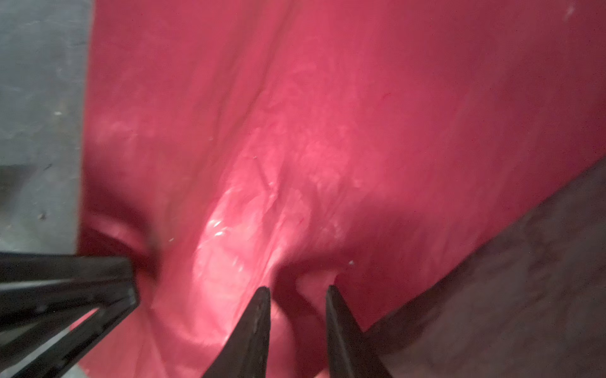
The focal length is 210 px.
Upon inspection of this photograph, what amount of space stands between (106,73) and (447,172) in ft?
0.664

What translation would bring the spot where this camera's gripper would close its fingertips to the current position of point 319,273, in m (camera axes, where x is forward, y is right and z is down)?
(0.011, 0.012, -0.008)

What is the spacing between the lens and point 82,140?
14.1 centimetres

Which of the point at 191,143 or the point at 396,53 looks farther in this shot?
the point at 191,143

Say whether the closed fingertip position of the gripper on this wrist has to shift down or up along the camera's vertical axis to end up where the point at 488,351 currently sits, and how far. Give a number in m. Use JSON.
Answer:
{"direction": "down", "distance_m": 0.018}

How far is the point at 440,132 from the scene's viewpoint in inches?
3.65

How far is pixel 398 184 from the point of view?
0.320 ft

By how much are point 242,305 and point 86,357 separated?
0.401 feet

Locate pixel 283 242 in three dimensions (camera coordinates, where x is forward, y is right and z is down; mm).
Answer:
(104, -7, 28)

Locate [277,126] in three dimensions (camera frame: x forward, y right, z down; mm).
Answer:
(101, -10, -24)

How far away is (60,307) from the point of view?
0.087 meters

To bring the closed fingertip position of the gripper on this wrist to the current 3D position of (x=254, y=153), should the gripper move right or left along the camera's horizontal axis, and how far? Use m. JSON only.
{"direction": "left", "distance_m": 0.020}

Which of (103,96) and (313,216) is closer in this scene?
(313,216)

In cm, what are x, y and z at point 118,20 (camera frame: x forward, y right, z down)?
(13.4, -11.3, -9.5)

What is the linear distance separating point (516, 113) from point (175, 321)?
7.53 inches

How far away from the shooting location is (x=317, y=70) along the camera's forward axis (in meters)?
0.096

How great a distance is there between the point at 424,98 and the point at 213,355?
16.2 centimetres

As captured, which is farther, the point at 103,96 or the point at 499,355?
the point at 103,96

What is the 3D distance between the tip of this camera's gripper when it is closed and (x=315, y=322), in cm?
2.1

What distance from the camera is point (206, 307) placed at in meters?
0.115

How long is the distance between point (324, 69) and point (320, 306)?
0.348ft

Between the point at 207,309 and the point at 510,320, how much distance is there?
14.1 cm

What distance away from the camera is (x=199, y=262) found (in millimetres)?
114

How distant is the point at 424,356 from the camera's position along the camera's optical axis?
0.096 m

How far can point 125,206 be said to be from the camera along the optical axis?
13.0 centimetres
